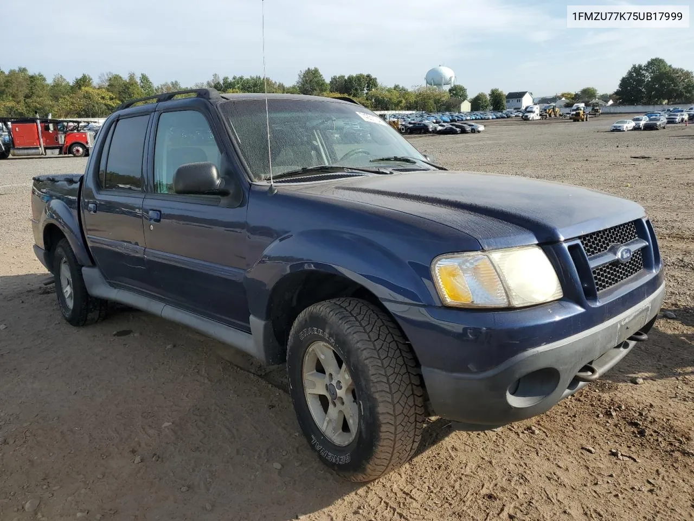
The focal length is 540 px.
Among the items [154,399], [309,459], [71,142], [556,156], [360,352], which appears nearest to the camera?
[360,352]

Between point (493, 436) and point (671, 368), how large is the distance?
58.7 inches

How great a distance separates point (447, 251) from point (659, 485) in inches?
58.9

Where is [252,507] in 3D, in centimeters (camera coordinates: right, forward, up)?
(-43, 249, -113)

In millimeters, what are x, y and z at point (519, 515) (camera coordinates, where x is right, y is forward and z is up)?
(739, 2322, -1091)

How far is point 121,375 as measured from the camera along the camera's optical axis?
3900mm

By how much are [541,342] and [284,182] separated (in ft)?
5.36

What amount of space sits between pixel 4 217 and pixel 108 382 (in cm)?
937

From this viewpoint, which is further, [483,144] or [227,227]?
[483,144]

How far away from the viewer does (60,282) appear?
513 cm

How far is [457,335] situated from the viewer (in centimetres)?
209

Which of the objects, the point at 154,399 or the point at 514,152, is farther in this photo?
the point at 514,152

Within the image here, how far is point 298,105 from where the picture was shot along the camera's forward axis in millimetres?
3650

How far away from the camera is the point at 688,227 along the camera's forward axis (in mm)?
7648

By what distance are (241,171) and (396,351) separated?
4.58 ft

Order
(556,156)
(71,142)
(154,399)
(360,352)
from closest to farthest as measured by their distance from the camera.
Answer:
(360,352) < (154,399) < (556,156) < (71,142)

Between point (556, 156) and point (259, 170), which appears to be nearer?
point (259, 170)

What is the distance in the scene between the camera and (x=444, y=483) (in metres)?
2.58

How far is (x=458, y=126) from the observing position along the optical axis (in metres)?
56.3

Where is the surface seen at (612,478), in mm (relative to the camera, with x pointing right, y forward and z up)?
(1234, 2520, -1013)

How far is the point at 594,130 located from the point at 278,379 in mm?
51371

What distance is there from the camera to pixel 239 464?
2.80 m

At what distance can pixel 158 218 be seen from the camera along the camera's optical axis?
355cm
